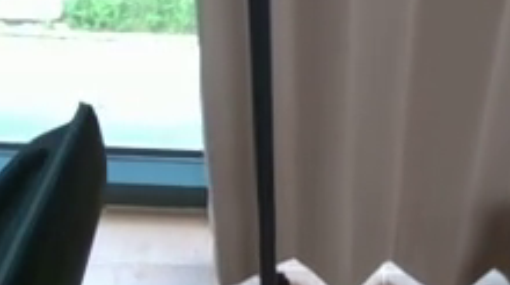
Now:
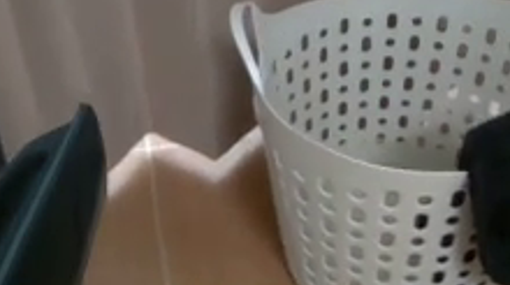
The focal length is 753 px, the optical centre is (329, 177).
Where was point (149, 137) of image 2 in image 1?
[387, 264]
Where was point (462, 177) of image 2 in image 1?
out of view
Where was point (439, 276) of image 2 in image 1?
out of view
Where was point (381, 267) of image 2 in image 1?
out of view
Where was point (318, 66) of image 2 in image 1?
out of view
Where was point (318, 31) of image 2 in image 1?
out of view
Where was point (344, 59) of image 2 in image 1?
out of view
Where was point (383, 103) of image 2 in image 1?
out of view
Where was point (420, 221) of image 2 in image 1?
out of view
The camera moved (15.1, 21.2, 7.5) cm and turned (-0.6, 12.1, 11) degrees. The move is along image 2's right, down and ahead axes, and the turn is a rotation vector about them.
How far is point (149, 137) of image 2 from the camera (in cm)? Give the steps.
Same point in image 1: (387, 264)
Lens distortion: small
Without the rotation = (387, 264) rotated by (0.6, -12.1, -11) degrees = (243, 259)
Parallax in y = 259 − 137 = 122 px
Pixels from centre = 259 − 177 = 82 px
Depth = (focal length × move down − pixels from centre × move ahead) / parallax = (753 × 21.2 − 82 × 7.5) / 122 = (15963.6 − 615) / 122 = 15348.6 / 122 = 125.8 cm
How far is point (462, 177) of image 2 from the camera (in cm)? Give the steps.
Same point in image 1: out of view, so can't triangulate
Estimated depth ≈ 76.7 cm
